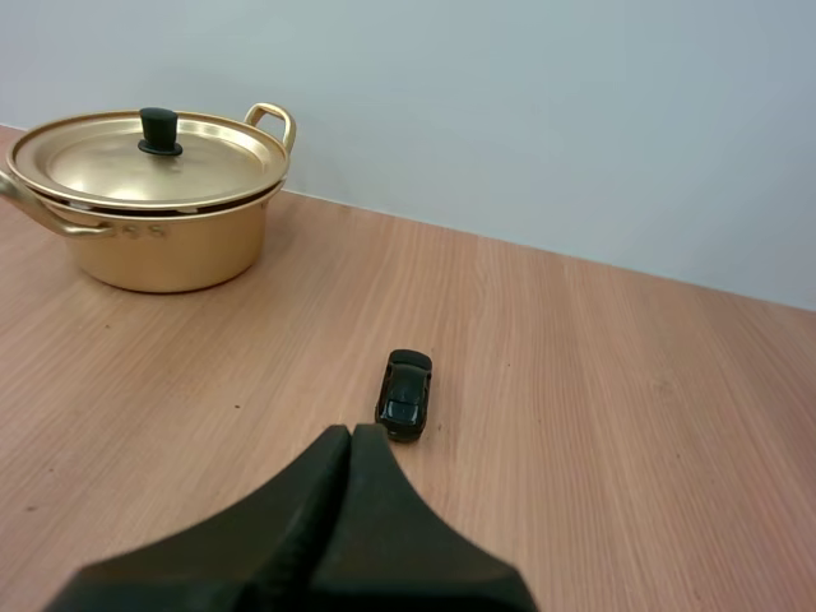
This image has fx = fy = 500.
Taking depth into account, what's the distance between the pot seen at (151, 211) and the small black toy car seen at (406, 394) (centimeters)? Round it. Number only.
18
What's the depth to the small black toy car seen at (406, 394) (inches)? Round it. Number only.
11
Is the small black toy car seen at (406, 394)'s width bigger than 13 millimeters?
Yes.
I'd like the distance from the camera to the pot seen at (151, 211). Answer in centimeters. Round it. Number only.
28
